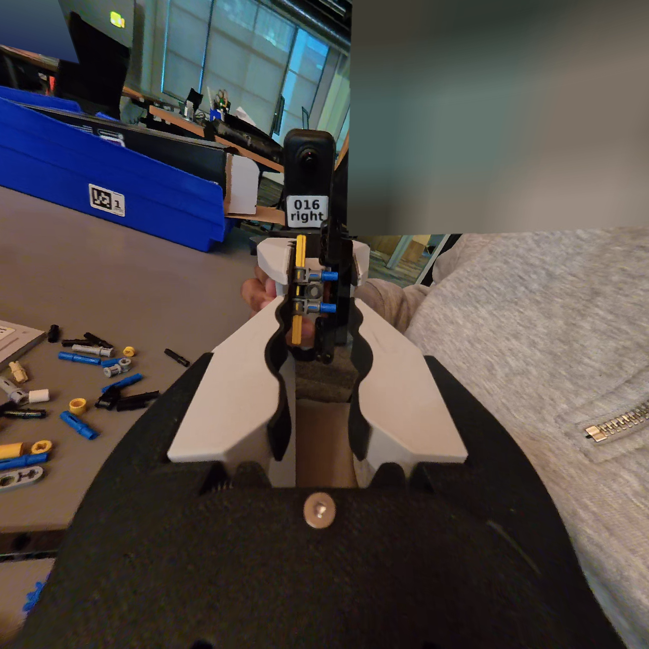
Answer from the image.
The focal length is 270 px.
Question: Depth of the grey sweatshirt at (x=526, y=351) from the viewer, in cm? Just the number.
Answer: 17.9

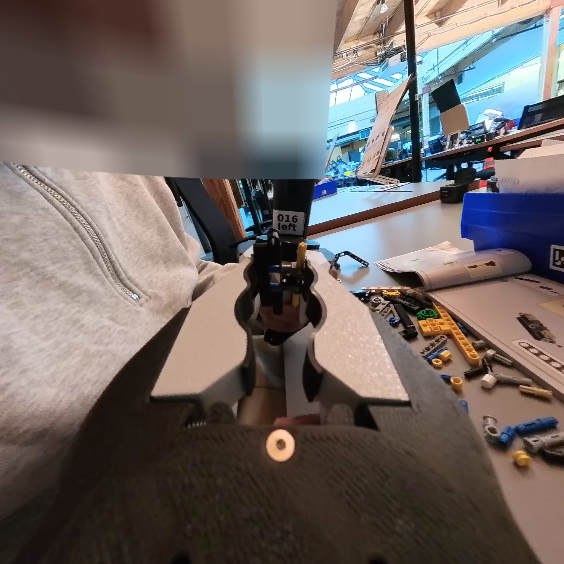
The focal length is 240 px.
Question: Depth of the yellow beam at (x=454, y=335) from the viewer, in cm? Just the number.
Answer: 23.1

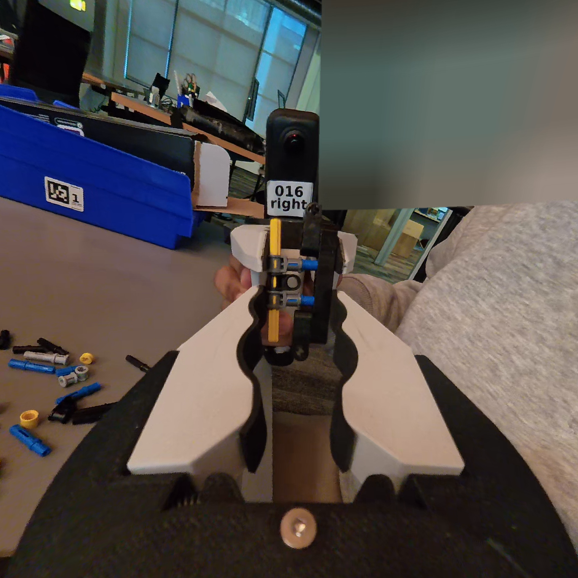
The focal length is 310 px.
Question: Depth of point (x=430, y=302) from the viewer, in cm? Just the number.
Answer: 25.2

